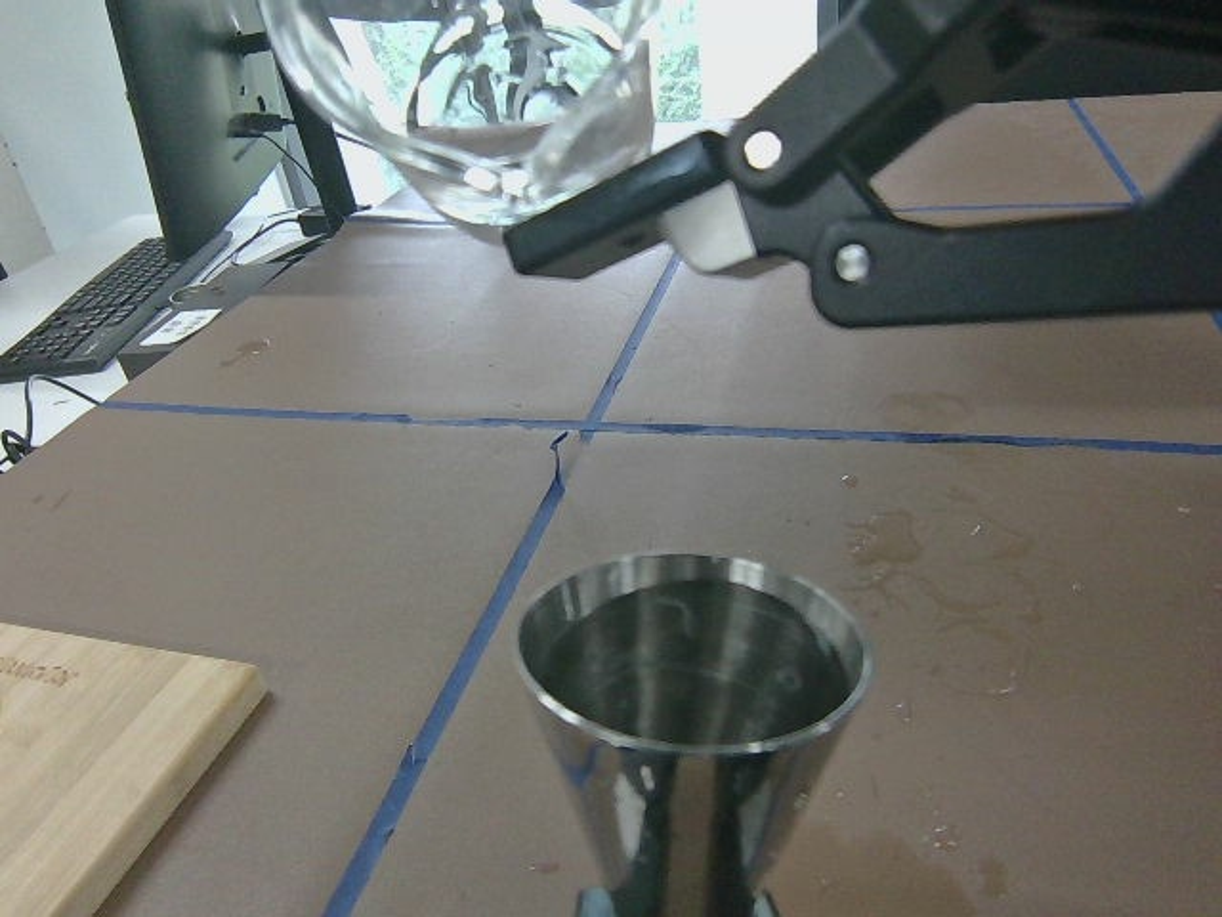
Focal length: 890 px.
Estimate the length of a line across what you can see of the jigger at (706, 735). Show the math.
Real size ≈ 3.6 cm
Edge pixels: (545, 735), (837, 735)
Size in pixels = 837 − 545 = 292 px
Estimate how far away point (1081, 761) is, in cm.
32.9
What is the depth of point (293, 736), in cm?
38.5
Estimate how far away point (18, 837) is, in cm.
33.3
